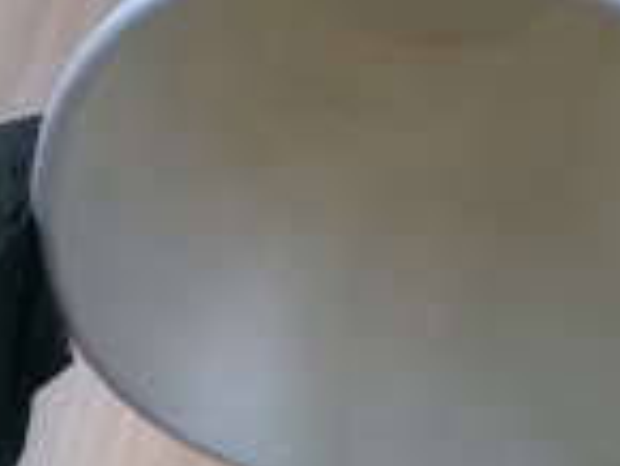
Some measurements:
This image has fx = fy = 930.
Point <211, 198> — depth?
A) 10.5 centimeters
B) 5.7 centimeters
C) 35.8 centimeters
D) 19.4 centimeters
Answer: A
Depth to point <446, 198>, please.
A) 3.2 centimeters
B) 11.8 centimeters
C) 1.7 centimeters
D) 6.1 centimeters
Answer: B
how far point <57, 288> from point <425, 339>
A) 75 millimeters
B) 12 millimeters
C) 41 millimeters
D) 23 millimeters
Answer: C
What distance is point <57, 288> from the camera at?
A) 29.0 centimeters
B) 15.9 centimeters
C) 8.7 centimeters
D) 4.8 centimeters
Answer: C
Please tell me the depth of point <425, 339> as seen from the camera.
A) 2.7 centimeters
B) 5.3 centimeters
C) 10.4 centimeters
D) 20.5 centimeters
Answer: C
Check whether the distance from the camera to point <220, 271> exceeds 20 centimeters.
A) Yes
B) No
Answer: B
